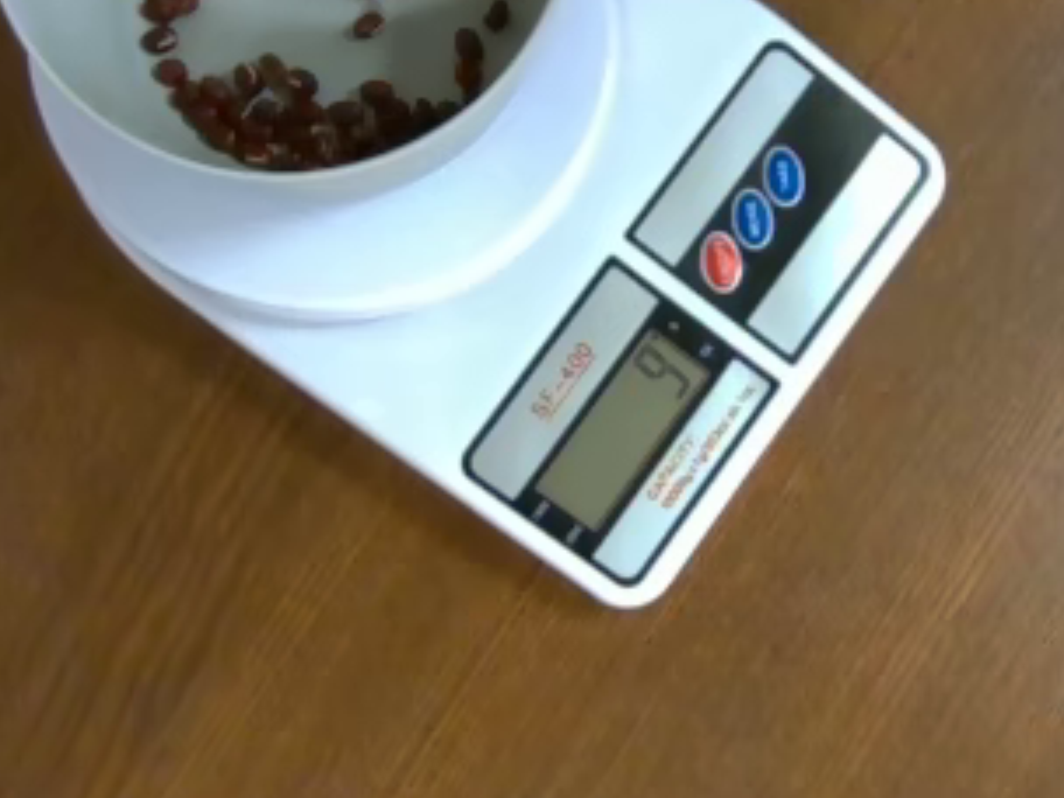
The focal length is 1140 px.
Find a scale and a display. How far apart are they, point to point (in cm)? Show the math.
Scale: at (565, 316), depth ≈ 29.3 cm
Display: at (659, 383), depth ≈ 29.8 cm
Offset across the image ≈ 2.9 cm
Depth offset = 29.8 − 29.3 = 0.5 cm
Total distance = √(offset across the image² + depth offset²) = √(2.9² + 0.5²) = 2.9 cm
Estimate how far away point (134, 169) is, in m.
0.26
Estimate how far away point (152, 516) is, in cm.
30.5
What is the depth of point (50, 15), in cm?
23.5
